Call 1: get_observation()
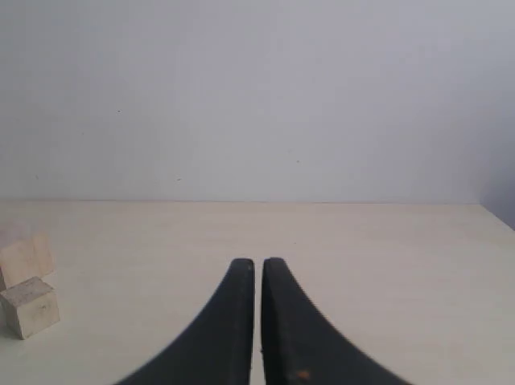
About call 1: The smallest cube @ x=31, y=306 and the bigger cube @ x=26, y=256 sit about 10.3 cm from each other.
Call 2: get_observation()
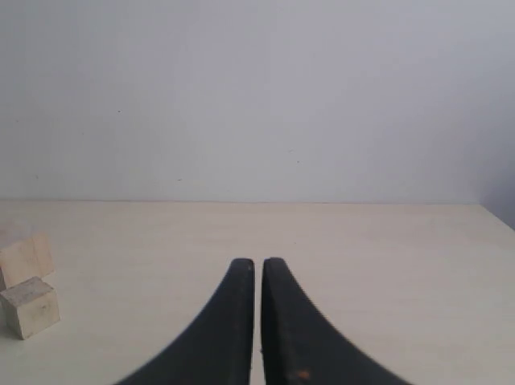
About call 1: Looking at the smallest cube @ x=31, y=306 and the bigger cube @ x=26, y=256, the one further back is the bigger cube.
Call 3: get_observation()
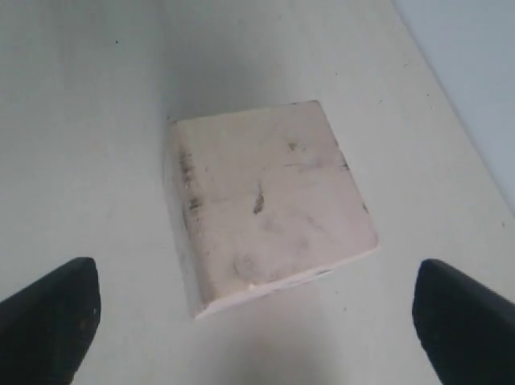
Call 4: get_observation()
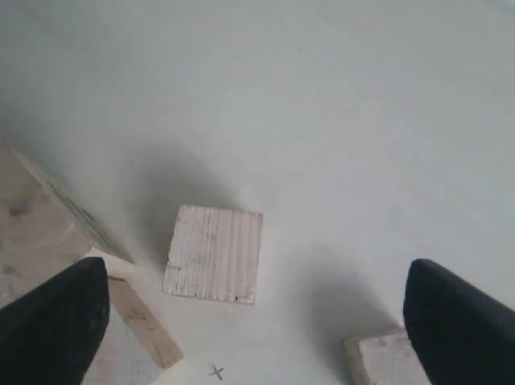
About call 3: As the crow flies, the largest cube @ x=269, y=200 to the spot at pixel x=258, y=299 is 8.9 cm.
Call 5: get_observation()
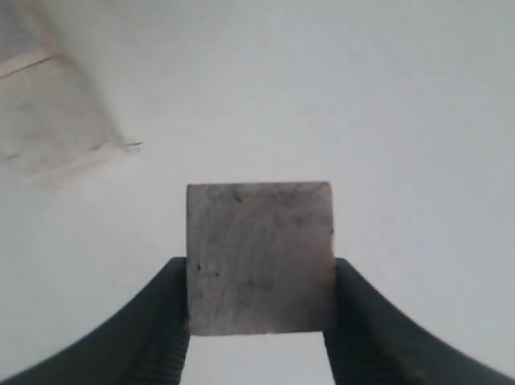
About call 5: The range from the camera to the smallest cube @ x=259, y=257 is 9.7 cm.
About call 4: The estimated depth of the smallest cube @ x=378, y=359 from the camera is 21.1 cm.
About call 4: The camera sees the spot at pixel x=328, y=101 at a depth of 31.2 cm.
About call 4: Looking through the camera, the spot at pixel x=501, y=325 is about 8.1 cm away.
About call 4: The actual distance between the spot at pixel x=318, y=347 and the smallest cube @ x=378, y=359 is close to 4.5 cm.
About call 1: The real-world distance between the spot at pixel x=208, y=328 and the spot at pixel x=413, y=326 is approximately 41.5 cm.
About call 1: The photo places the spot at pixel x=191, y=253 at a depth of 54.7 cm.
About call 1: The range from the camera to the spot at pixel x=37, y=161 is 67.5 cm.
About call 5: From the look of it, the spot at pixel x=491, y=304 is 26.8 cm from the camera.
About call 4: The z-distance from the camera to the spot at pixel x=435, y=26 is 34.3 cm.
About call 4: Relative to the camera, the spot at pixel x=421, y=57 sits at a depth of 33.0 cm.
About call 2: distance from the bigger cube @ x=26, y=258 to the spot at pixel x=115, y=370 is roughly 20.3 cm
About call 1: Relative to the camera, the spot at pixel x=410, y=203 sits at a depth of 71.2 cm.
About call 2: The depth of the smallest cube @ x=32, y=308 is 40.0 cm.
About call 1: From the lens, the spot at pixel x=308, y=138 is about 65.9 cm away.
